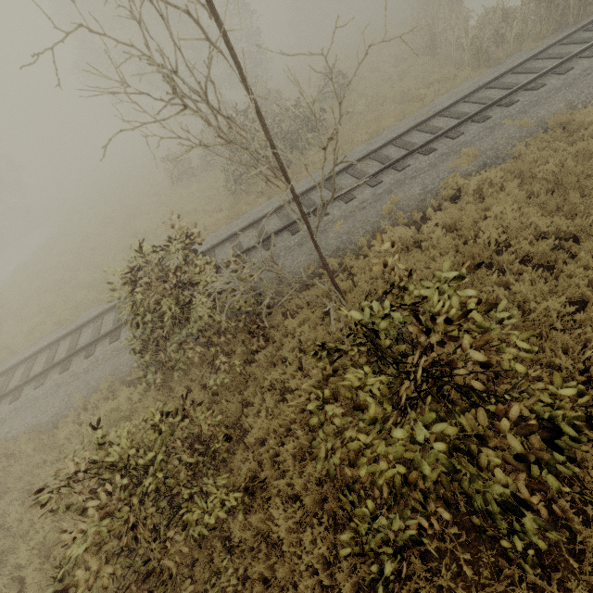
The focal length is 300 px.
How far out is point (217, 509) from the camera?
405 cm

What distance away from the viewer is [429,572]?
4102 millimetres

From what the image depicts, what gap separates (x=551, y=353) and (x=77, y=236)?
28.0 m

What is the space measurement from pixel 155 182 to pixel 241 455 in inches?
925

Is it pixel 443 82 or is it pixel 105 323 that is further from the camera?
pixel 443 82

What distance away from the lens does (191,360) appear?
8109 millimetres

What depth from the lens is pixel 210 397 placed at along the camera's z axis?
23.9 feet

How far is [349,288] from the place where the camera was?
799 cm

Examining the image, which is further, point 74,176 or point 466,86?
point 74,176

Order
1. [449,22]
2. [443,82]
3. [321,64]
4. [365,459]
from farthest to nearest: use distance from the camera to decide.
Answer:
[321,64] → [449,22] → [443,82] → [365,459]

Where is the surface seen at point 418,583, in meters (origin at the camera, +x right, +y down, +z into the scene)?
(1.67, 3.94, 4.07)

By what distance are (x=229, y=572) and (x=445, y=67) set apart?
2054cm

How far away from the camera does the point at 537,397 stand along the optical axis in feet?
9.20

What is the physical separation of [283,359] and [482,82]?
1346 centimetres

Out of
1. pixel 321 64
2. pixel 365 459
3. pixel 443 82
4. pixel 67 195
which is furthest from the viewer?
pixel 67 195

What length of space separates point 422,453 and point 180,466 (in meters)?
3.33

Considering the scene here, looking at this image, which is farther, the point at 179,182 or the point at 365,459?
the point at 179,182

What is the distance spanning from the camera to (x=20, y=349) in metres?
13.3

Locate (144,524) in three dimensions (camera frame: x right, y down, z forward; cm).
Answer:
(-178, 266, 346)

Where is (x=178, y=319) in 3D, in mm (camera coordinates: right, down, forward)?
(-2521, 484, 6328)
